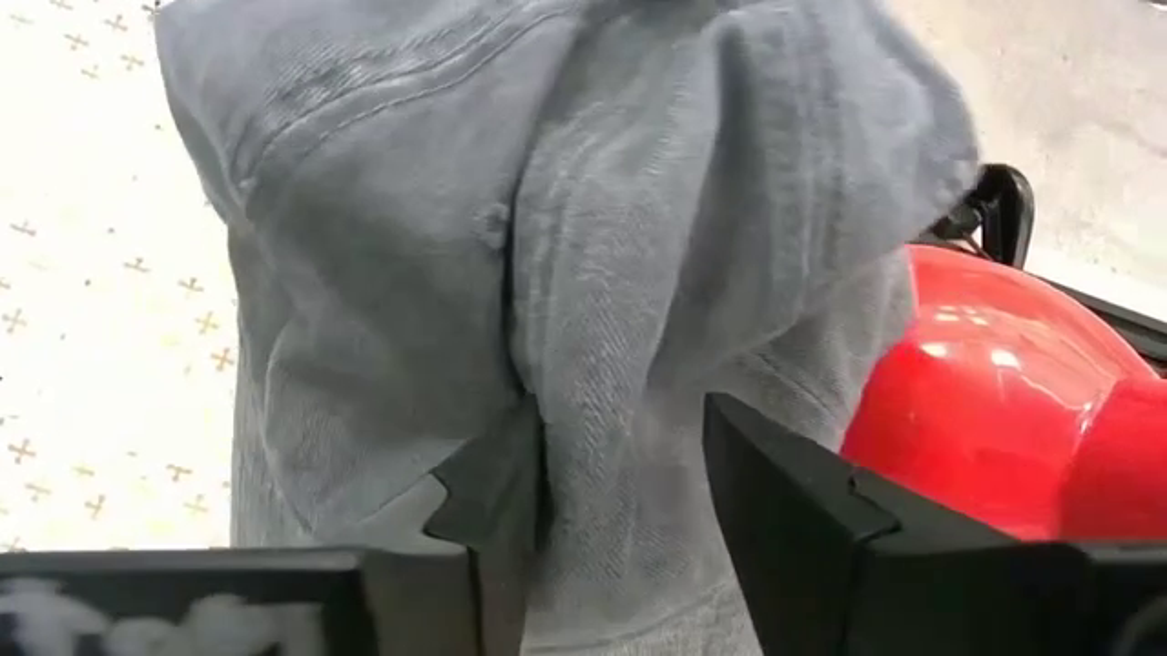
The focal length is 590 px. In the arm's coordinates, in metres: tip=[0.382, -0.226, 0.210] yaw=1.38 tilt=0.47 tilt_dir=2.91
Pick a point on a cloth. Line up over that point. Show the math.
Cloth: pixel (602, 365)
Going straight down, the gripper lands at: (637, 425)
Error right in the picture ≈ -0.008 m
Error up in the picture ≈ 0.011 m
Picture right, in the arm's axes = (cos(yaw), sin(yaw)) = (cos(1.38), sin(1.38)) = (0.190, 0.982)
Picture up, in the arm's axes = (-sin(yaw), cos(yaw)) = (-0.982, 0.190)
Move = error right × picture right + error up × picture up = -0.008 × (0.190, 0.982) + 0.011 × (-0.982, 0.190) = (-0.012, -0.006) m
Goal = tip + move = (0.382, -0.226) + (-0.012, -0.006) = (0.370, -0.232) m
Length of the move = √((-0.012)² + (-0.006)²) = 0.013 m
Already lined up (within 0.02 m)? 0.013 < 0.02, so yes
